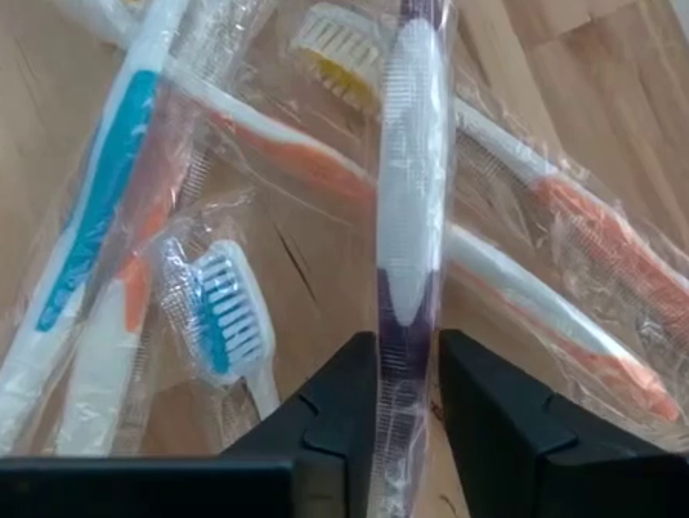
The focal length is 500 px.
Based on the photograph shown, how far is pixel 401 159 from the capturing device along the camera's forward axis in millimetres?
98

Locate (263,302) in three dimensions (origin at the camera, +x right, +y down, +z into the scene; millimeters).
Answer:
(-19, 10, 119)

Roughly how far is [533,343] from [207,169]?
8.7cm

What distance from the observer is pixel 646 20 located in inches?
4.48

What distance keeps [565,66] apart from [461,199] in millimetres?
41

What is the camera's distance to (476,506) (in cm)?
8.1

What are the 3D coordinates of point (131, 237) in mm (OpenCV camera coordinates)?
(-50, -5, 119)

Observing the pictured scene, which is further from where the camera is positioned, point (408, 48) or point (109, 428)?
point (109, 428)

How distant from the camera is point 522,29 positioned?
4.57 inches

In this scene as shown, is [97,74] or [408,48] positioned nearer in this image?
[408,48]

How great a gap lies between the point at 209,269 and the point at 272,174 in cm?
2.6

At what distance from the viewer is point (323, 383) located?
77 mm

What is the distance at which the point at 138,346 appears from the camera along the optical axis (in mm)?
125

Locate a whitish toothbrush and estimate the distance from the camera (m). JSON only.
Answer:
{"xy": [412, 171], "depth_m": 0.098}

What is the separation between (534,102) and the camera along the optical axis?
11.6 cm

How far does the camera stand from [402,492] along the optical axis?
0.111 metres

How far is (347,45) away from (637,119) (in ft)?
0.232

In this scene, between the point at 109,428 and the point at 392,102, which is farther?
the point at 109,428
